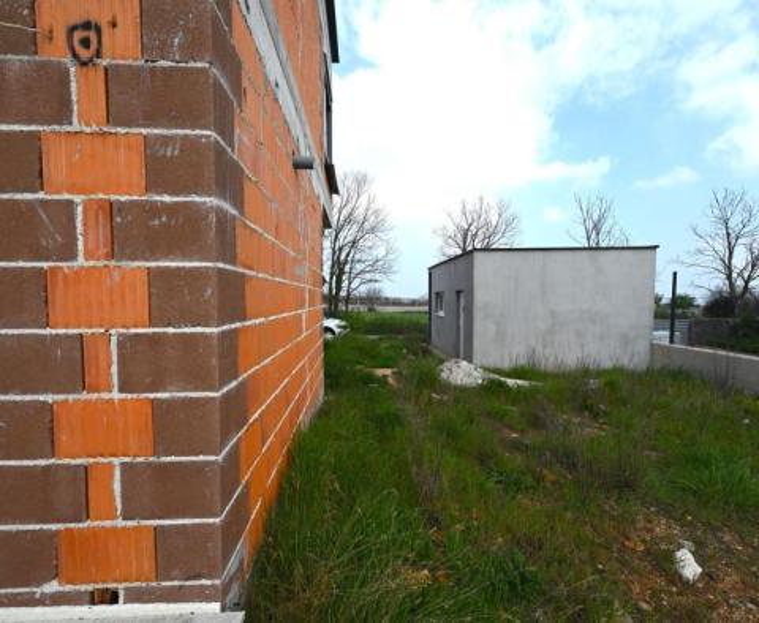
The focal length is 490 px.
The span of the orange brick at pixel column 94, row 163 along its longest direction is 0.37 m.
A ruler laid along the brown brick at pixel column 173, row 231 would read about 0.43 m.
The z-distance from the camera to the brown brick at pixel column 173, row 231 is 1.80 m.
